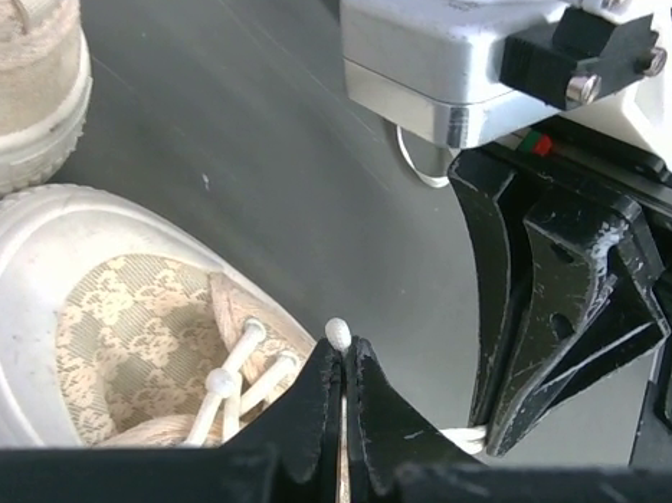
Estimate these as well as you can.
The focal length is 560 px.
So if I just push forward from here, do I pass within 0.03 metres of the shoe at (85,324)? Yes or no?
Answer:
no
